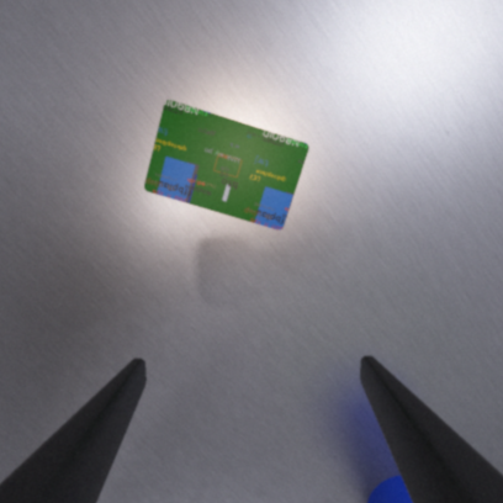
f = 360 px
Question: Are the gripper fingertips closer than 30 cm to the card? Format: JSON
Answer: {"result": true}

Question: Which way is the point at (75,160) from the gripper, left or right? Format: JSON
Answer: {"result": "left"}

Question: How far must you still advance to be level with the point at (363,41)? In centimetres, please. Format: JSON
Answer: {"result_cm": 7.9}

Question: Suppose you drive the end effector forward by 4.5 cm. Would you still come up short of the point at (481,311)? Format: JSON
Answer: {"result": true}

